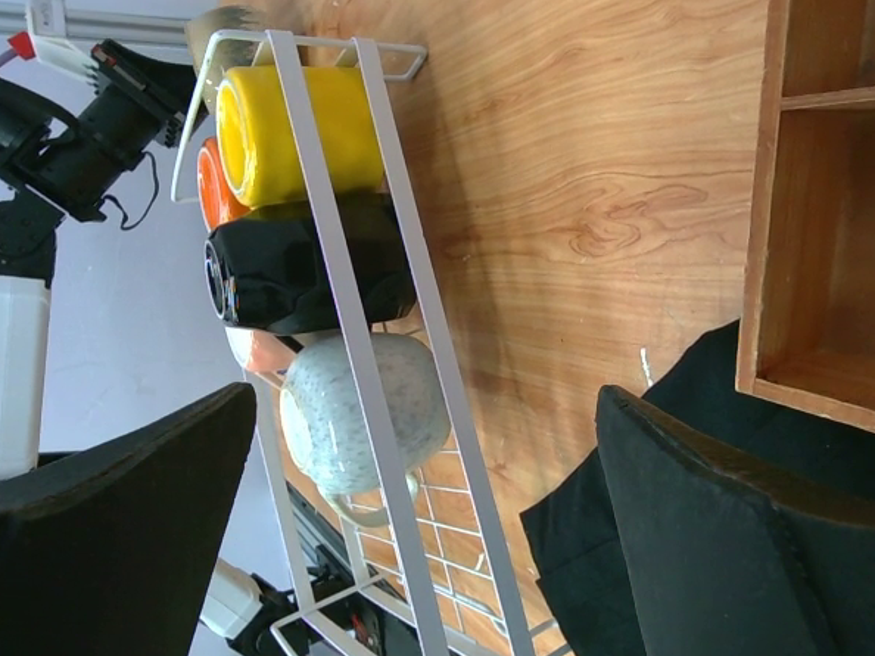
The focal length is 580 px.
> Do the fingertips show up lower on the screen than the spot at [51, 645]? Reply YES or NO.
NO.
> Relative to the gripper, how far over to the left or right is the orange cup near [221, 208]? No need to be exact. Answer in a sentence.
The off-center distance of the orange cup near [221, 208] from the gripper centerline is 15 cm left.
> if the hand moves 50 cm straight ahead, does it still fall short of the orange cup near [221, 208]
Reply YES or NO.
NO
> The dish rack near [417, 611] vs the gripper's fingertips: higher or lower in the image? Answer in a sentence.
The dish rack near [417, 611] is lower in the image.
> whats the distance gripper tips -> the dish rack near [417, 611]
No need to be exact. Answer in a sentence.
The gap between the jaw tips and the dish rack near [417, 611] is about 20 cm.
